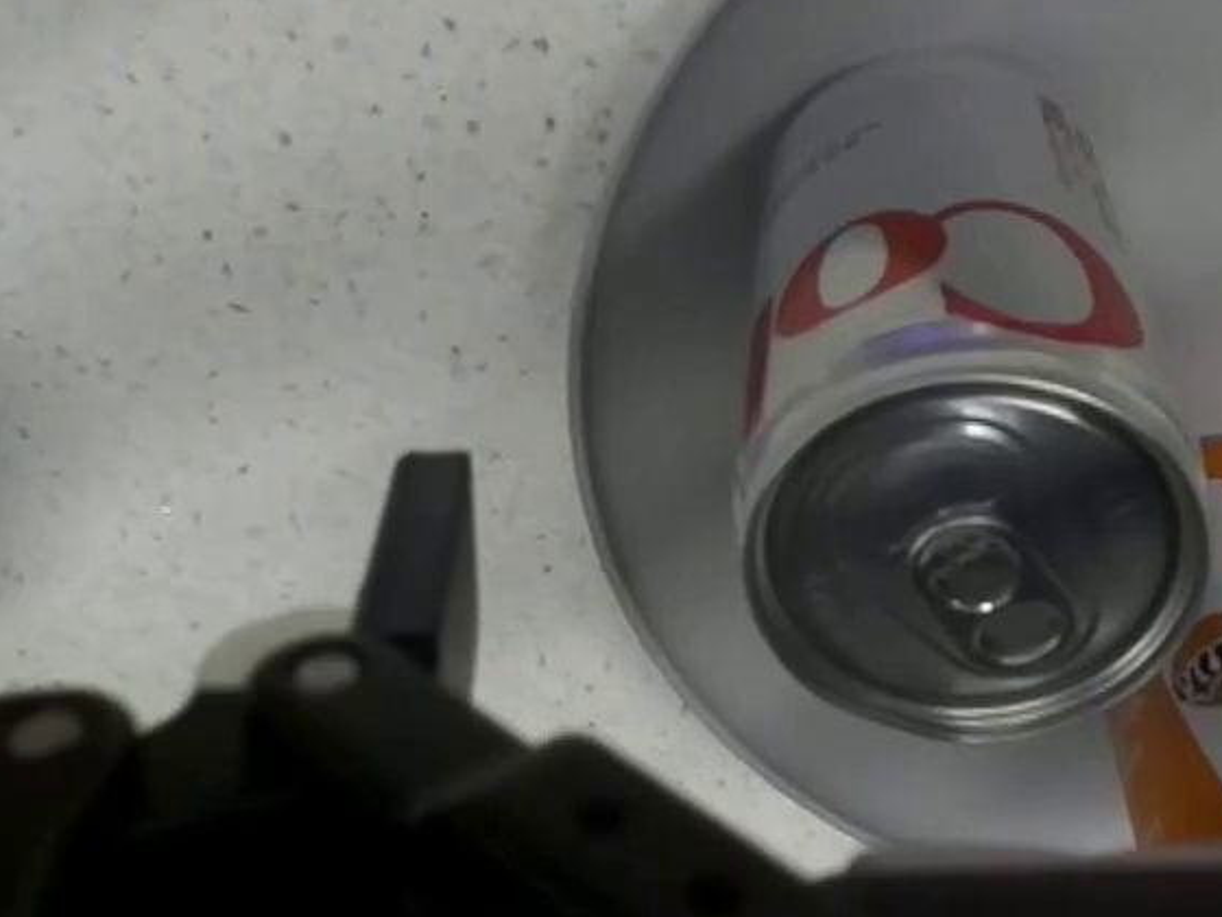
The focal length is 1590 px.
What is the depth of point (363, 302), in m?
0.303
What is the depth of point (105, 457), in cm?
32.8
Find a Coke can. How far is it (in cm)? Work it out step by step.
Location: (972, 527)
Endpoints: (748, 420), (1158, 371)
Size in the image = √((1158 − 748)² + (420 − 371)²) = 413 px
Real size ≈ 4.8 cm
Depth = focal length × real size ÷ size in the image = 1590 × 4.8 ÷ 413 = 18.5 cm
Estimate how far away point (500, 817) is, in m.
0.091
